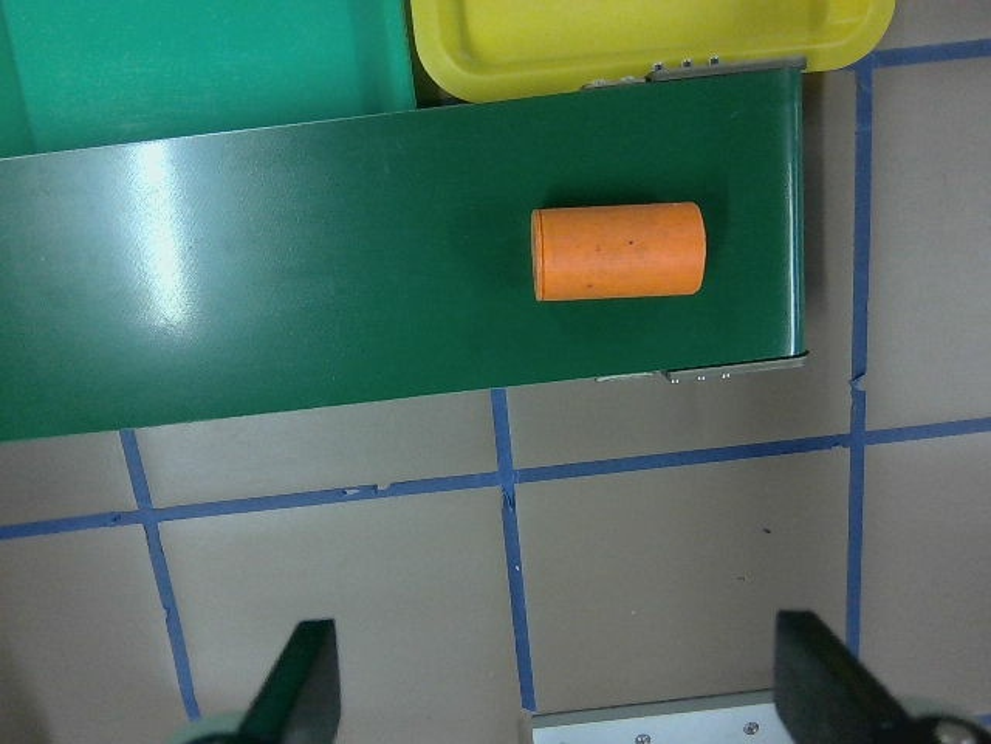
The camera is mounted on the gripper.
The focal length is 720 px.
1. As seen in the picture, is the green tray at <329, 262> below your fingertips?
no
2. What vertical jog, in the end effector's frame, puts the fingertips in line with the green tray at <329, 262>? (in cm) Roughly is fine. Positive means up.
9
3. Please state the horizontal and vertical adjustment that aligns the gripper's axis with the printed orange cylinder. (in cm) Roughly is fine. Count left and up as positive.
[-5, 10]
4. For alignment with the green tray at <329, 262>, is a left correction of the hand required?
yes
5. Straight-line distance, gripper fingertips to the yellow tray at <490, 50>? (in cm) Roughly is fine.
36
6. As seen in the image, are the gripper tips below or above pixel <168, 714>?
above
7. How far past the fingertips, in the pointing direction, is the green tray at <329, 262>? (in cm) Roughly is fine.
23
